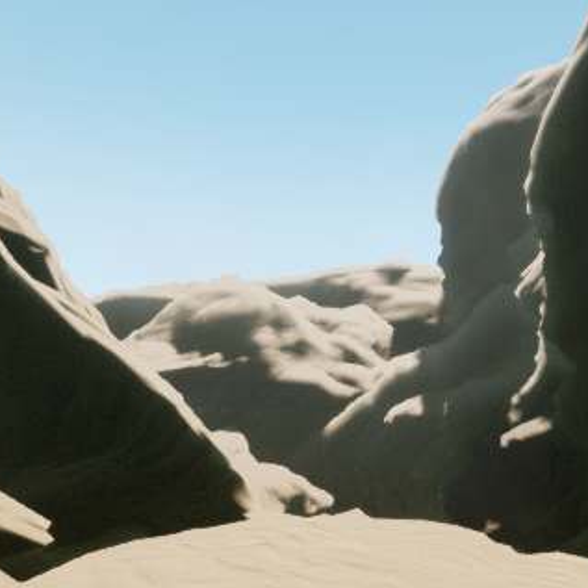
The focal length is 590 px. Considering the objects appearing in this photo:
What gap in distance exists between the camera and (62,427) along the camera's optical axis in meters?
15.0

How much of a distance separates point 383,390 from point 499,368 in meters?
17.1

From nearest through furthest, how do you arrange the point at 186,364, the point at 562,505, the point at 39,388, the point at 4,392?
the point at 4,392
the point at 39,388
the point at 562,505
the point at 186,364

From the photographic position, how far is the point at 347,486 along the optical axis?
63690 millimetres

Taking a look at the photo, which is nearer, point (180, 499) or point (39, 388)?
point (39, 388)

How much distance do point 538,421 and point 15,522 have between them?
3334 centimetres

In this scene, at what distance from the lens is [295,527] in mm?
9245

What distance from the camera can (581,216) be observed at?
3221 cm

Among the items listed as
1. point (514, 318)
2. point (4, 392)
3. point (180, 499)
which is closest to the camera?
point (4, 392)

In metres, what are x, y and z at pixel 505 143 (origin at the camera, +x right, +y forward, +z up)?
(27.43, 79.66, 18.63)

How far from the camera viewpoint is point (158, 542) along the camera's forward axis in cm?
834

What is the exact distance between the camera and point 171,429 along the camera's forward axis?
17197 mm

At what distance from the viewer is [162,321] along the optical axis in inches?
2702

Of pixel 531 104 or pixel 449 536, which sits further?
pixel 531 104

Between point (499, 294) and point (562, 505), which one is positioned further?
point (499, 294)

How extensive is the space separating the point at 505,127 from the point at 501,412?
4974 centimetres

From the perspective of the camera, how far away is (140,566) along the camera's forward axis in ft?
22.0

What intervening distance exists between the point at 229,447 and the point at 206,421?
16.2 metres

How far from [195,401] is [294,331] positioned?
15.6 metres

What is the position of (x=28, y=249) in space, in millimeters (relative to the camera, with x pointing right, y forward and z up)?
(-7641, 17777, 1126)

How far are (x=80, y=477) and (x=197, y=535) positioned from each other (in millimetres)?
9485

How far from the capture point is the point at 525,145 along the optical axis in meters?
77.2

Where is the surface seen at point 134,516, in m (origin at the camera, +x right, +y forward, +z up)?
(-5.27, 18.92, -7.46)
